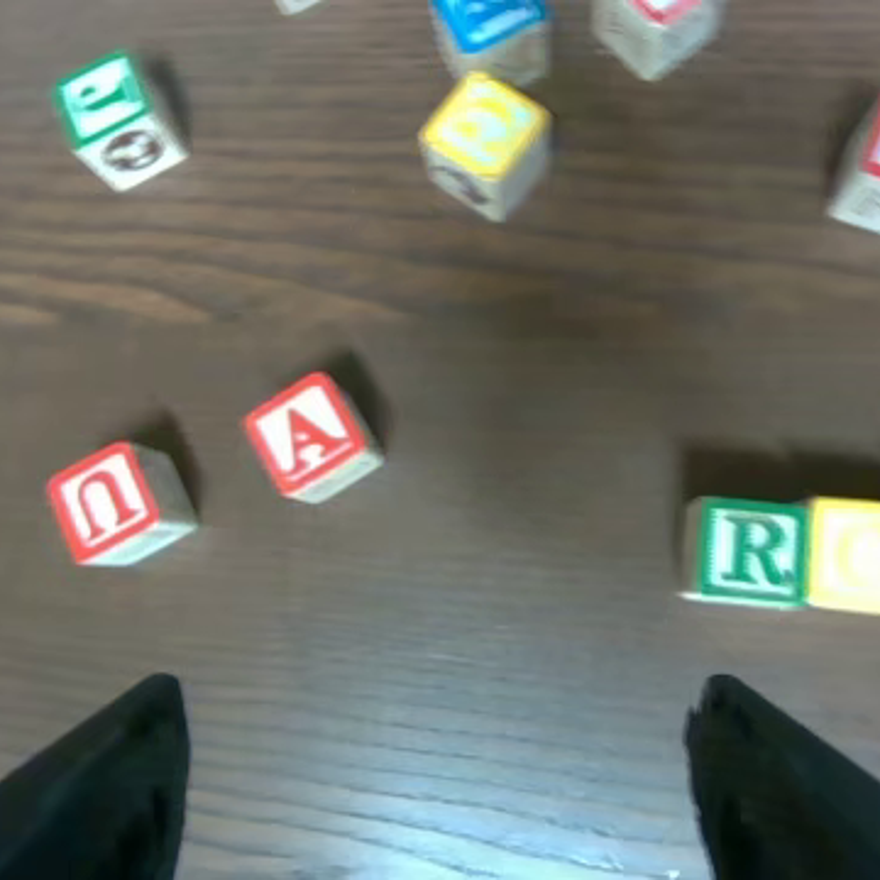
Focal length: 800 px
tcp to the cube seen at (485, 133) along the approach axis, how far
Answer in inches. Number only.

7.9

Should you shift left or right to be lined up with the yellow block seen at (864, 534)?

right

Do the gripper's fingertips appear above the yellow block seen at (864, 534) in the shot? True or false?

false

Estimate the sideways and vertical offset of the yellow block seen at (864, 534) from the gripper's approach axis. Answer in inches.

4.7 right, 1.9 down

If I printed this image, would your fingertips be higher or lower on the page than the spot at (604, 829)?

higher

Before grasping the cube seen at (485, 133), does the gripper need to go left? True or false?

false

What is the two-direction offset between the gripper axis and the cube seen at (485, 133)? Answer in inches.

0.7 right, 1.9 up

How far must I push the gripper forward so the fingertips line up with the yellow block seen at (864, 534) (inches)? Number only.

4.5

